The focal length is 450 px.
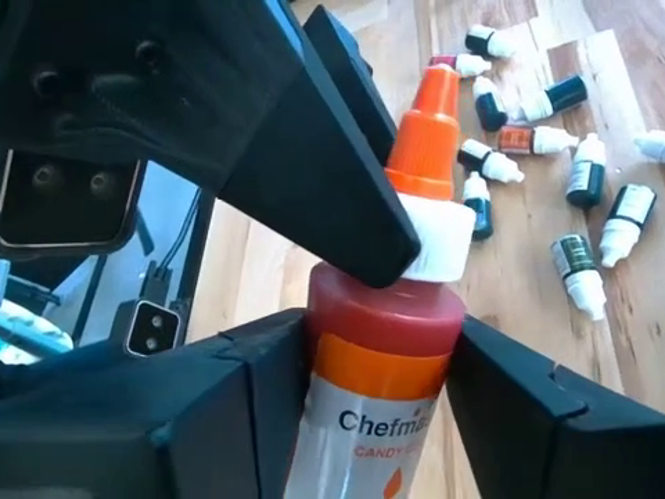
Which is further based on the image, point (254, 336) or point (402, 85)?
point (402, 85)

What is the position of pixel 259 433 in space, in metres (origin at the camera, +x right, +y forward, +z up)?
(-0.010, 0.064, -0.026)

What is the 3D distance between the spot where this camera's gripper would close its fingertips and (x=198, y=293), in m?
0.323

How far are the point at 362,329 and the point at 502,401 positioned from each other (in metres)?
0.026

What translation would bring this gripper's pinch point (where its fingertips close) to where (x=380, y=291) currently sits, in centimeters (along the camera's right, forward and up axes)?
(-0.2, -2.4, 1.1)

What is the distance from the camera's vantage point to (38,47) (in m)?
0.072

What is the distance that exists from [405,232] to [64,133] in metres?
0.063

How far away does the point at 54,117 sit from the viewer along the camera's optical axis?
0.078 metres

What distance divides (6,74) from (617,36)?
1.220 ft

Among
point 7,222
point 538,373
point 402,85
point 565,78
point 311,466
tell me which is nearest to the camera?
point 538,373

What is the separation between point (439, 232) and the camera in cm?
7.7

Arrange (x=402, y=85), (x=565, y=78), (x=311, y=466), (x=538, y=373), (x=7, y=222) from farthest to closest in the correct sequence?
(x=402, y=85) > (x=565, y=78) > (x=7, y=222) > (x=311, y=466) > (x=538, y=373)

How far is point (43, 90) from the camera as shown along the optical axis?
2.97 inches

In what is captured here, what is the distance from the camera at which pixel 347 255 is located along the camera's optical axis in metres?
0.078

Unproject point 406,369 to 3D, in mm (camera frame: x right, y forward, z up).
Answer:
(14, 85, -23)

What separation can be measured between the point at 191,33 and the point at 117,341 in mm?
317

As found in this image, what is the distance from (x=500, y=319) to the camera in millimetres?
268

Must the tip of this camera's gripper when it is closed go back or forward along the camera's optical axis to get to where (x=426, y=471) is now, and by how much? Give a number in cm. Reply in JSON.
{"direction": "forward", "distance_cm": 14.2}

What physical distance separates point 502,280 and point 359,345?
21.8 cm

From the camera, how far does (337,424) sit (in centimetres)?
8.9

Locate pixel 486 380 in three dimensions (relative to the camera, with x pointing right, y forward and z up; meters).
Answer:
(0.027, 0.078, -0.023)

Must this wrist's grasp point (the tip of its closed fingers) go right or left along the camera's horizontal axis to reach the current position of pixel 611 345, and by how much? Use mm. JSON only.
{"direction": "right", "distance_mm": 136}

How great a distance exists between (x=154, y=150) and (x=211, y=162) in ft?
0.039

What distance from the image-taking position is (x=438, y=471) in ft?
0.813

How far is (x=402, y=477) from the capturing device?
9.5cm

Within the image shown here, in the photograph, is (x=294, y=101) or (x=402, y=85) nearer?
(x=294, y=101)

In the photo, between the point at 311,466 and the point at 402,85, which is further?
the point at 402,85
